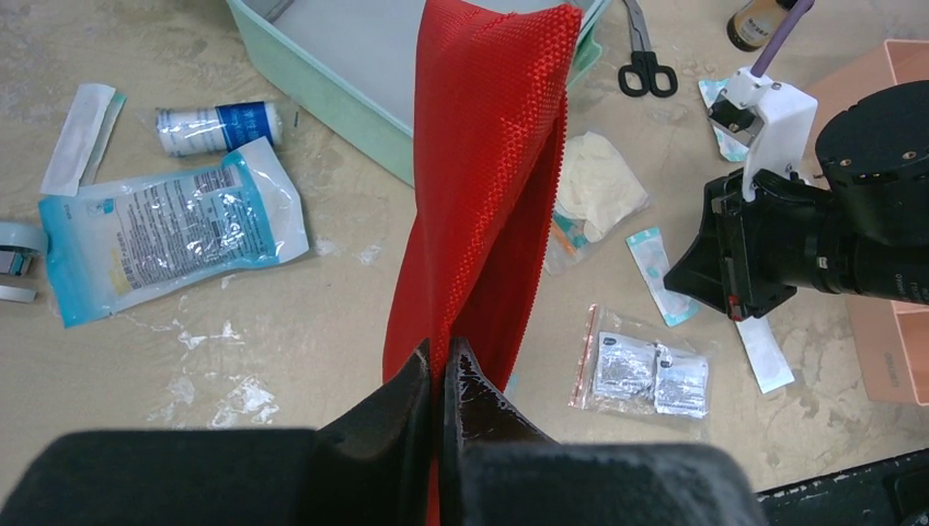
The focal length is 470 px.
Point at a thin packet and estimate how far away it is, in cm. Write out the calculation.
Pixel: (149, 232)
Endpoints: (47, 265), (297, 194)
Size in pixels = sqrt((297 - 47)^2 + (265 - 194)^2) = 260 px
True size ≈ 17.5 cm
Depth = focal length * true size / size in pixels = 470 * 17.5 / 260 = 31.6 cm
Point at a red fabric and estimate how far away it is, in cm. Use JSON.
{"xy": [494, 57], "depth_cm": 9.8}
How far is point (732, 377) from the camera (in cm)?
42.5
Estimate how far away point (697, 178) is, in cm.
45.4
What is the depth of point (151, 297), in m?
0.330
